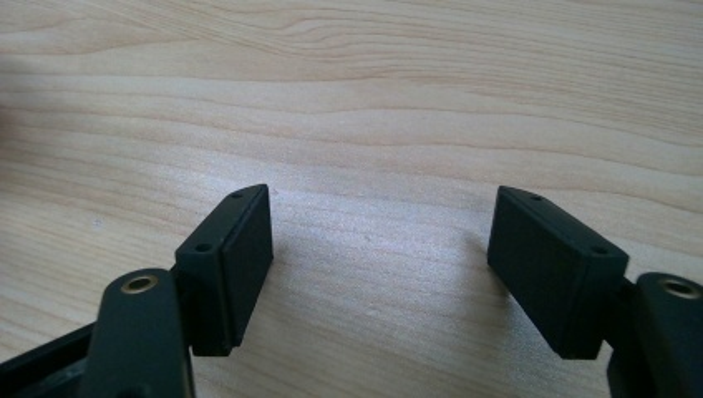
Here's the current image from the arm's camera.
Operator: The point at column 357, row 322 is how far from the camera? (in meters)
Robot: That's 0.097m.
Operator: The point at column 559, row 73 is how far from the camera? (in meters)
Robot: That's 0.140m.
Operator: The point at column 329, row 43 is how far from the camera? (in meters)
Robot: That's 0.148m.
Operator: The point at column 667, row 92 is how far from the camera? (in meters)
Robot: That's 0.136m.
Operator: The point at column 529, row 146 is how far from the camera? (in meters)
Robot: That's 0.124m.
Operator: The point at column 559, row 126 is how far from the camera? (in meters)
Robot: That's 0.128m.
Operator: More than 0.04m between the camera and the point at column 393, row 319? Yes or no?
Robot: yes
